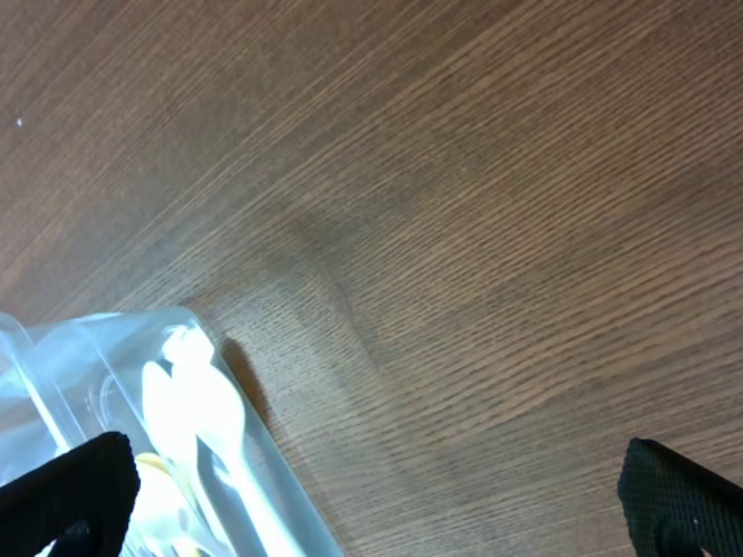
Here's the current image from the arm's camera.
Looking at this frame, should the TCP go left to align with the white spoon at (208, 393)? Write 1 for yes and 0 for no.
1

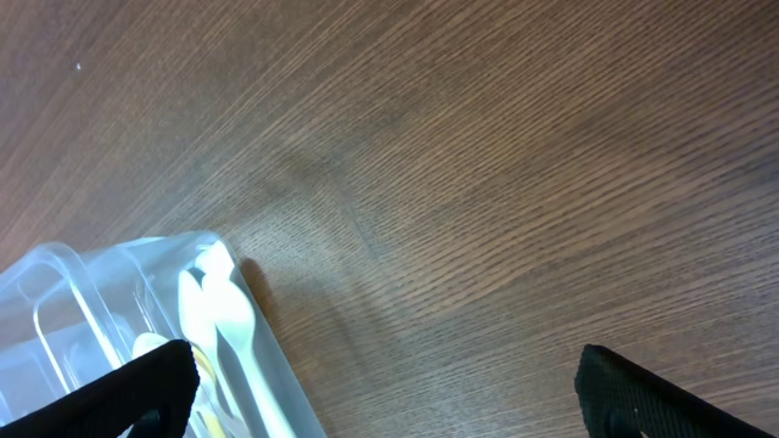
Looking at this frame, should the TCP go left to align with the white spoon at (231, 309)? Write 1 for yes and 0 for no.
1

